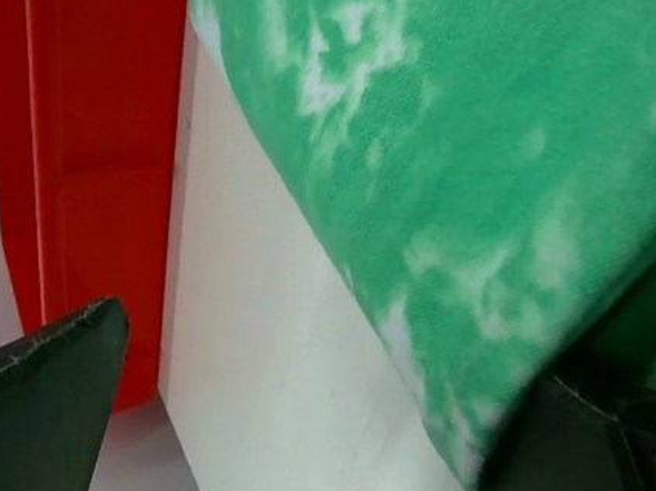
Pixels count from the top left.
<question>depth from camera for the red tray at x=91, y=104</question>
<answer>It's 29.8 centimetres away.</answer>
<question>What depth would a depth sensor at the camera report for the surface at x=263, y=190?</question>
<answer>It's 25.4 centimetres away.</answer>
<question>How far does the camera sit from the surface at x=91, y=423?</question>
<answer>About 12.9 centimetres.</answer>
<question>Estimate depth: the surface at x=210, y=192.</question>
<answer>I'd say 30.1 centimetres.</answer>
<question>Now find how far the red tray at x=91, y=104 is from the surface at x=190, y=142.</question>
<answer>Looks like 5.2 centimetres.</answer>
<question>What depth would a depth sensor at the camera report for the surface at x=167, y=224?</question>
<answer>Roughly 36.2 centimetres.</answer>
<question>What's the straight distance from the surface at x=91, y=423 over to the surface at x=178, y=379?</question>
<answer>Approximately 26.7 centimetres.</answer>
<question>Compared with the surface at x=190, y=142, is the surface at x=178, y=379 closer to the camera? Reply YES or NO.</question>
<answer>NO.</answer>
